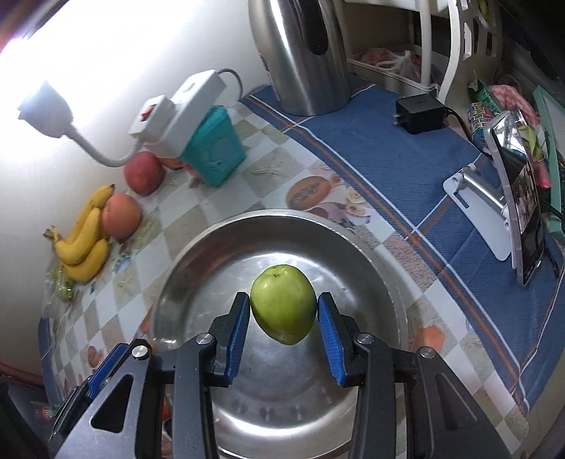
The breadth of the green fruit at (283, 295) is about 3.6 centimetres.
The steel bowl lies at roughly 15.1 centimetres from the camera.
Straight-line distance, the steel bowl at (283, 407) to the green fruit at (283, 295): 12.6 centimetres.
